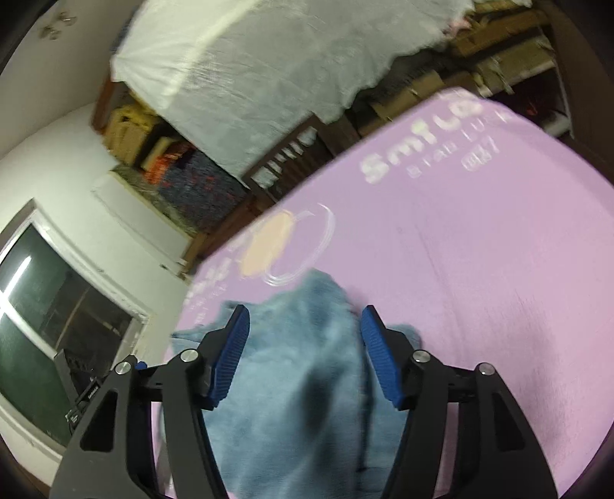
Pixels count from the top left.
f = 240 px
Query: Give the depth of the pink blanket located at <480, 288> relative to the camera. Measure in m.
Result: 0.135
Query: Farther one, the spot at <302, 194> or the spot at <430, 76>?
Result: spot at <430, 76>
Query: How far into the scene is the spot at <200, 229>, counting from the camera? Measure in m.
Result: 1.564
